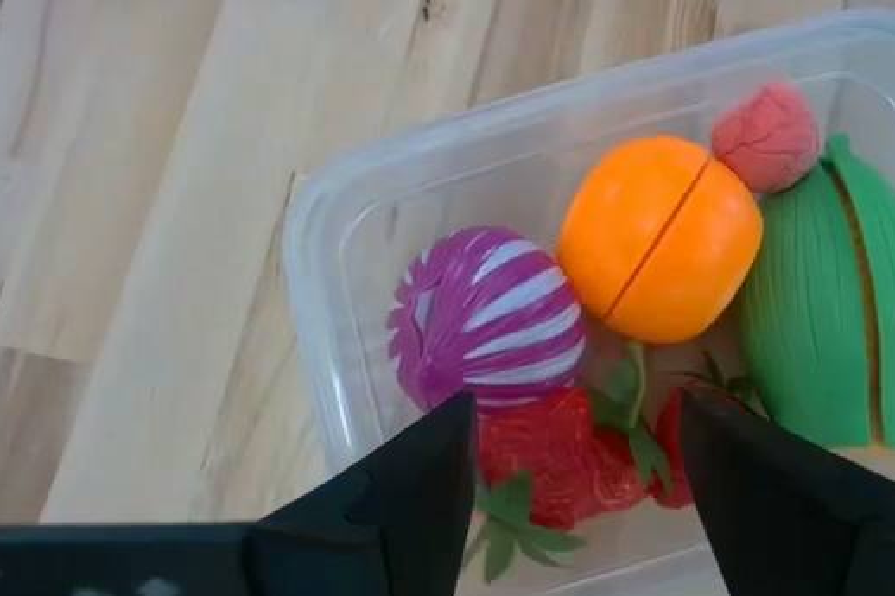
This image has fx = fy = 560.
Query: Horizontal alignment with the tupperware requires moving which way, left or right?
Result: Left.
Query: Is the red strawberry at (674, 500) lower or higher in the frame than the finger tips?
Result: In the frame, the red strawberry at (674, 500) appears lower than the finger tips.
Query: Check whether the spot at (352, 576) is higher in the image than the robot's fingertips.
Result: No.
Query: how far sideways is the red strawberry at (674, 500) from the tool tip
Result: I'd say 2.9 cm right.
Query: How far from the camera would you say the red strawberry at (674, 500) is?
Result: Roughly 14.6 cm from the viewpoint.
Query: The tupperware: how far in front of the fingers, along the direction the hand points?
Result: Estimated 4.4 cm.
